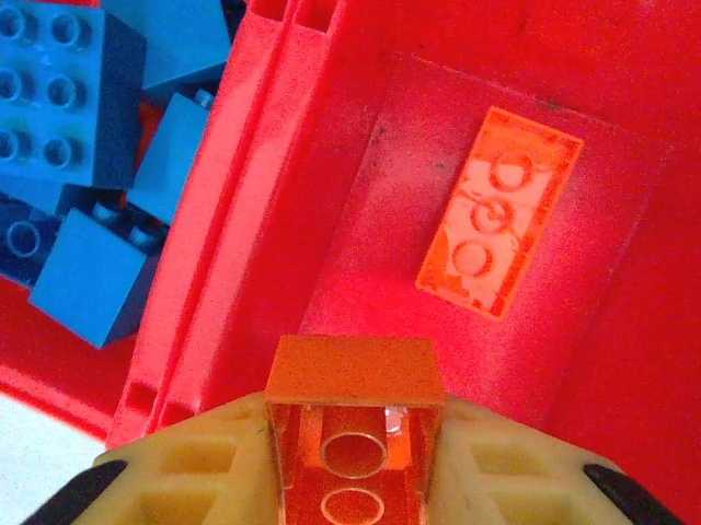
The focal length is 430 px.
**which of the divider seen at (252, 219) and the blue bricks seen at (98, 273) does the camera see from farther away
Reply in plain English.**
Probably the blue bricks.

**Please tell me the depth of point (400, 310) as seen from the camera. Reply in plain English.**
It's roughly 160 mm from the lens.

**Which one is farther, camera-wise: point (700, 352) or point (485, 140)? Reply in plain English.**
Point (485, 140) is farther.

